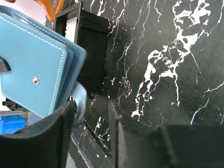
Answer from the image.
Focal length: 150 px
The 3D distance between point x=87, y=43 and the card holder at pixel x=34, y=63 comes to 17.6 cm.
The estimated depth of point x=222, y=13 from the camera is 18.5 cm.
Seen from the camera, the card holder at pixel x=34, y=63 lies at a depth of 12.8 cm.
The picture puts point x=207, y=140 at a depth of 3.4 cm.
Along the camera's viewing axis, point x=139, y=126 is 8.1 cm out.
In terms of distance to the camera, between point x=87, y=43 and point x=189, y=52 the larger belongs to point x=87, y=43.
